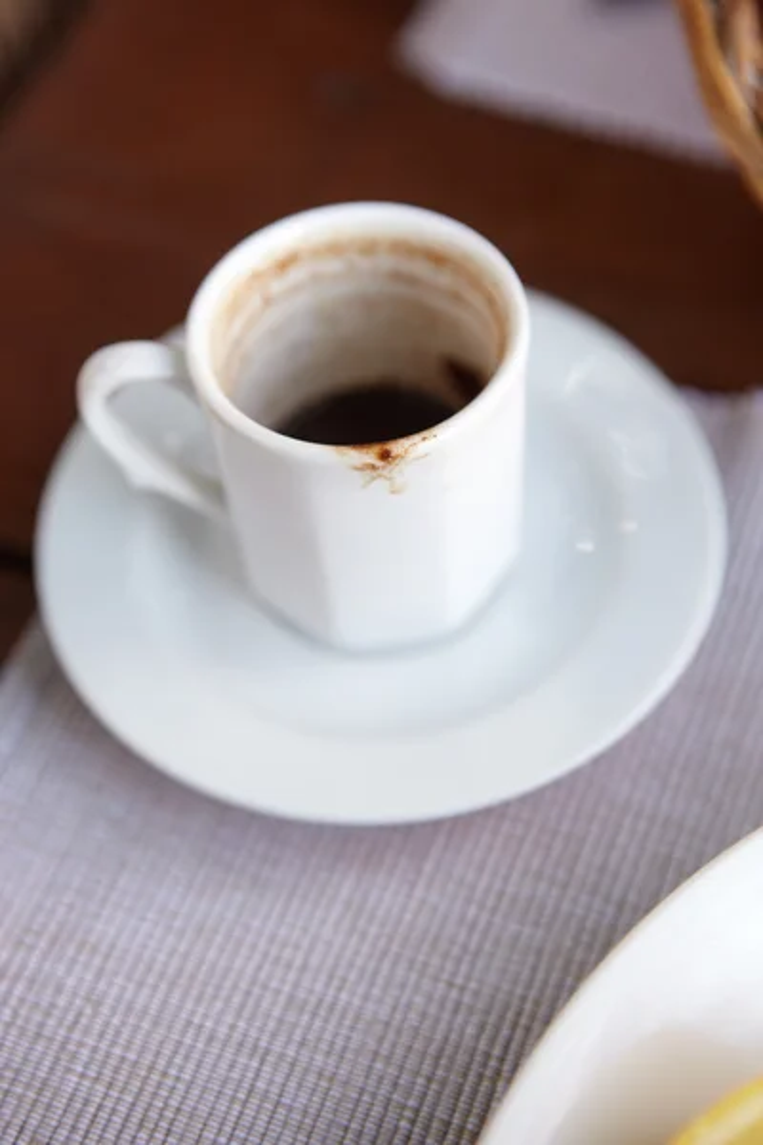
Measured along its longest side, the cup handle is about 4 cm.
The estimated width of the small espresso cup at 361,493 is 7 cm.
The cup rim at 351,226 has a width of 6 cm.
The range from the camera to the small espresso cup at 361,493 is 31 cm.
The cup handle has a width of 2 cm.
